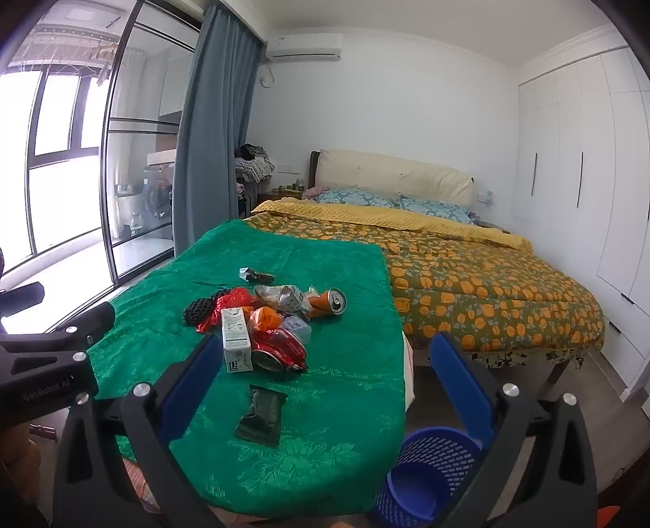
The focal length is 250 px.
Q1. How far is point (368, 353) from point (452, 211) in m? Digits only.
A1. 2.13

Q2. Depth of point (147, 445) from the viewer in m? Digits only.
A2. 0.04

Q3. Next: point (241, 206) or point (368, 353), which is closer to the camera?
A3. point (368, 353)

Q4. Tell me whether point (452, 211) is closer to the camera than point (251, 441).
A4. no

